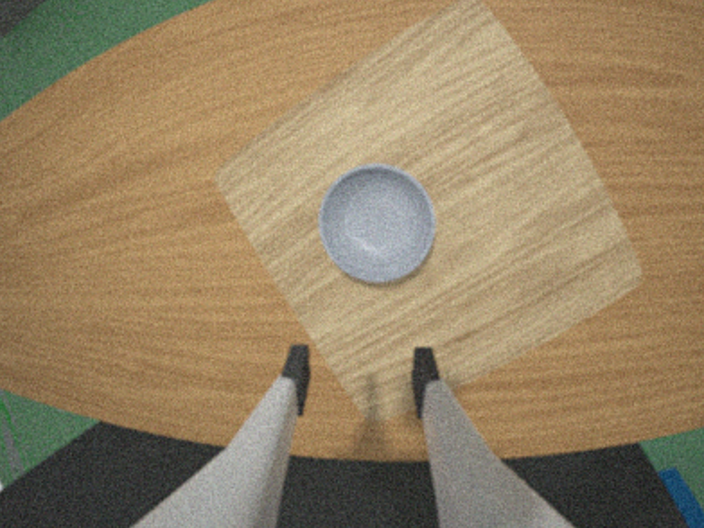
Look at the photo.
Prompt: Distance of the bowl near column 376, row 221 from the lens?
Response: 13.4 in

Prompt: Compute the depth of the spot at column 336, row 11 in camera coordinates.
Response: 12.5 in

Prompt: What's the depth to the spot at column 677, row 153?
Response: 10.4 in

Prompt: Estimate the real-world distance between the spot at column 412, row 45 and the bowl near column 376, row 221.
Response: 6.4 in

Prompt: Not the pixel distance, the real one: how far is the spot at column 11, row 372 from the spot at column 336, row 11?
Response: 33.8 in

